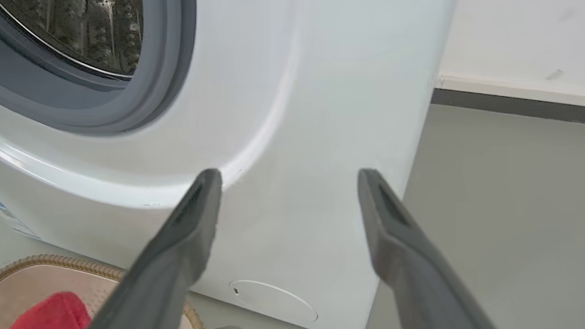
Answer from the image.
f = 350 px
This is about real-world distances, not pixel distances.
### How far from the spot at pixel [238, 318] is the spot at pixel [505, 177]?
54.6 cm

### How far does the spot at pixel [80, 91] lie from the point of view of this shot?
34.5 cm

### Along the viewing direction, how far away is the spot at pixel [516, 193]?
63.2 cm

